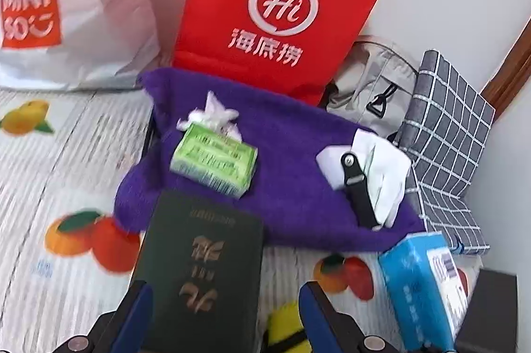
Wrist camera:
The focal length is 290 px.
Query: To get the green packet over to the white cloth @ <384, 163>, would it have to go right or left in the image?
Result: Right.
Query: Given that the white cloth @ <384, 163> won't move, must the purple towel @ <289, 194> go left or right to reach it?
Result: Right.
